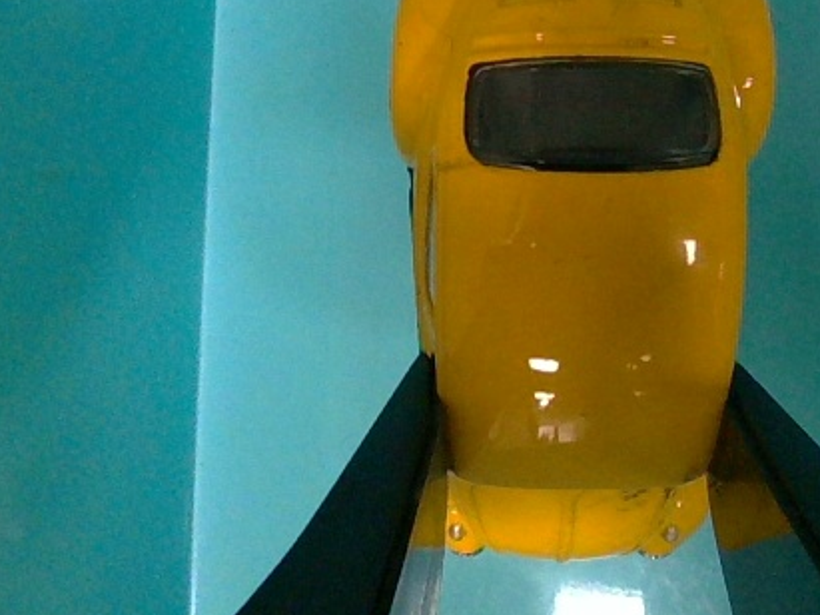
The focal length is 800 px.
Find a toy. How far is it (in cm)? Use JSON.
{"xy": [583, 72], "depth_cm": 8.1}
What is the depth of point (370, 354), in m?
0.177
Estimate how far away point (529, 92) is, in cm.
8.1
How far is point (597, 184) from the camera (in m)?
0.080
